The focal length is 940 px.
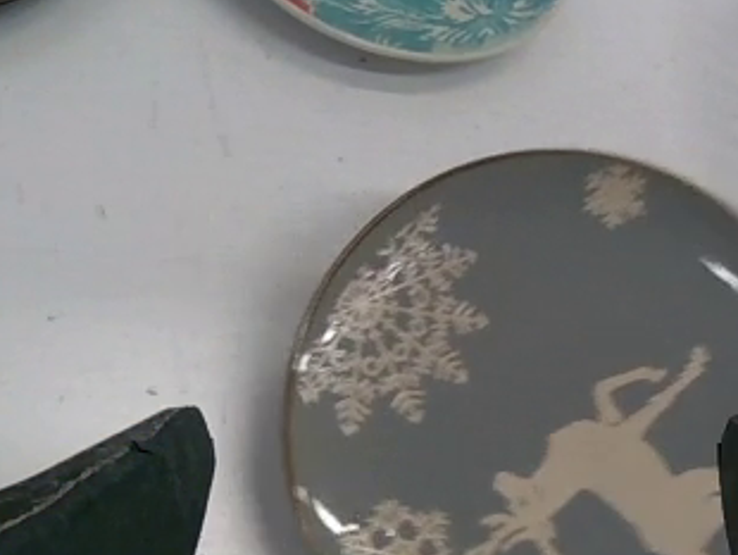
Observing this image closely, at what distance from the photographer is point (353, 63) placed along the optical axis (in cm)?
48.5

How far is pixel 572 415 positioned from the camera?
0.395 metres

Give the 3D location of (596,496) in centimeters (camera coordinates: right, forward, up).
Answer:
(9.6, 38.3, -9.3)

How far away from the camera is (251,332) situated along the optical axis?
401 millimetres

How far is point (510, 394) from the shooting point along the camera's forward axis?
1.290ft

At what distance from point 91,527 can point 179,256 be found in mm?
300

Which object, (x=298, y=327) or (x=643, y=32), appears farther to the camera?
(x=643, y=32)

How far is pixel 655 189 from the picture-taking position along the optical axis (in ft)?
1.385

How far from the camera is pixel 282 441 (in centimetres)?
38.3

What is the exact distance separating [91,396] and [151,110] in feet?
0.446

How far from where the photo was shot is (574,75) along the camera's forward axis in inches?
20.93

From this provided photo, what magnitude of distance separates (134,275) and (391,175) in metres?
0.133

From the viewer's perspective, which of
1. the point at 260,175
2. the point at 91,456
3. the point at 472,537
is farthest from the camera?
the point at 260,175

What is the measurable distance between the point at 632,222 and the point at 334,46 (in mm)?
177

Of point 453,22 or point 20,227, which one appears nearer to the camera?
point 20,227

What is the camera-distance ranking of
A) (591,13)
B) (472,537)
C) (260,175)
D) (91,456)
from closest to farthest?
(91,456), (472,537), (260,175), (591,13)

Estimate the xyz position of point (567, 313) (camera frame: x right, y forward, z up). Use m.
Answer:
(0.089, 0.409, -0.016)

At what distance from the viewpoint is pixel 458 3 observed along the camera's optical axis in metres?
0.510

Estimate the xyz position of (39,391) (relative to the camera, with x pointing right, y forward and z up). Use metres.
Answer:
(-0.122, 0.365, -0.043)

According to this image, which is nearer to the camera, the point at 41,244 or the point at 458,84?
the point at 41,244

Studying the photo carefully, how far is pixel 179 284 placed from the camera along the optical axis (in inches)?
15.80

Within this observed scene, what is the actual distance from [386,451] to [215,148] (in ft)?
0.528

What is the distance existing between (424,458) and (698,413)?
0.128 meters
